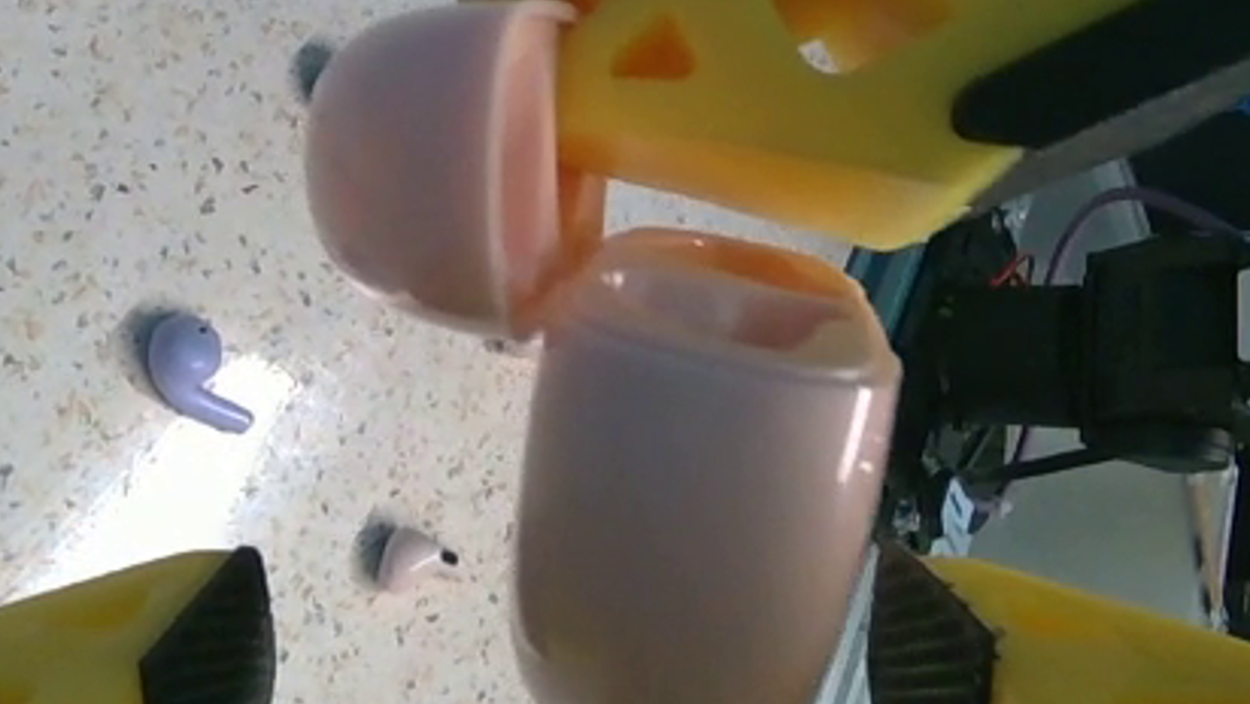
### Compute the depth of the lid located at column 444, row 168 in camera coordinates.
6.4 cm

### How wide must the gripper open to fit around the lid located at column 444, row 168?
1.5 cm

### If I'm looking through this camera, how far away is the pink case located at column 693, row 517?
6.2 cm

